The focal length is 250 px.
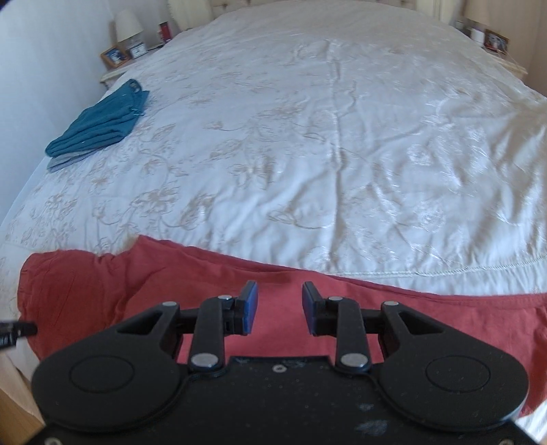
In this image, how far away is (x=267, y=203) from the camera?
1.144 feet

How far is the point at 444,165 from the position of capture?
365 millimetres

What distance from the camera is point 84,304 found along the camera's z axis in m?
0.276

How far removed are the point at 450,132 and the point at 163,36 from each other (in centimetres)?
186.8

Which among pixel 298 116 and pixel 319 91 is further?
pixel 319 91

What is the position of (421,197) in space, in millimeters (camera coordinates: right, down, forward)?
(204, -39, 332)

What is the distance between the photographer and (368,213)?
324 millimetres

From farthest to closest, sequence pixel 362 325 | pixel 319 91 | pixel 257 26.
1. pixel 257 26
2. pixel 319 91
3. pixel 362 325

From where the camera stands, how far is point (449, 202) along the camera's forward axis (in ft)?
1.059

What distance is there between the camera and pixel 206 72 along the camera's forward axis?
67.8 centimetres

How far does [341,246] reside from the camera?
0.301m

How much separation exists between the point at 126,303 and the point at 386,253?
0.333m

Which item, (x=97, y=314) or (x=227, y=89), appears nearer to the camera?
(x=97, y=314)

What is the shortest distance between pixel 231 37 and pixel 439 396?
50.11 inches

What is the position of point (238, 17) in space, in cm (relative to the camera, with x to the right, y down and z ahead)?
(-23.9, -112.5, 104.5)

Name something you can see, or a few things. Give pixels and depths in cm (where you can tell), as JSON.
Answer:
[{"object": "lamp", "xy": [128, 24]}, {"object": "white embroidered bedspread", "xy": [307, 136], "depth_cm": 41.8}]

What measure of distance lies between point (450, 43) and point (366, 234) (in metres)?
1.106

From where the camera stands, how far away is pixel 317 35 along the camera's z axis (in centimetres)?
82.9
